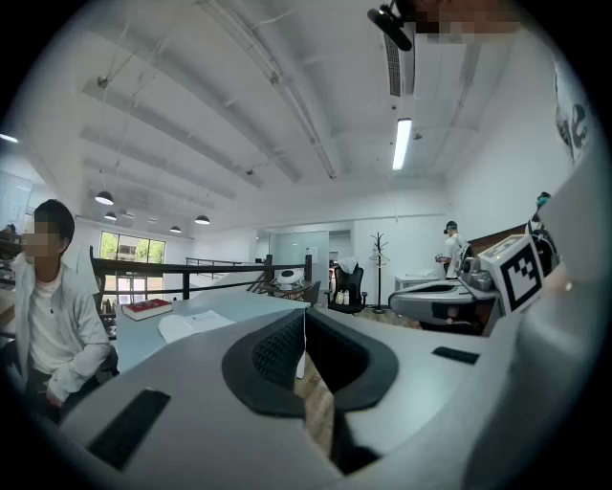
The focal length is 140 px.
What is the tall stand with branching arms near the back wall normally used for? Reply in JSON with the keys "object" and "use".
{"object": "coat rack", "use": "hanging coats, hats and bags"}

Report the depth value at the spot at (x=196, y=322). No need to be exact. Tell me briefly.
About 2 feet from the camera.

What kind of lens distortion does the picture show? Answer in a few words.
Strong fisheye distortion with dark corners

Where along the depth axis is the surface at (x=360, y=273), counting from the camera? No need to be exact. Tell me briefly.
Somewhere near 8 feet.

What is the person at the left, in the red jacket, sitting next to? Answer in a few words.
A table; the jacket is light-coloured, not red

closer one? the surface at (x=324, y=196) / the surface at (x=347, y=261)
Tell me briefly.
The surface at (x=347, y=261) is in front.

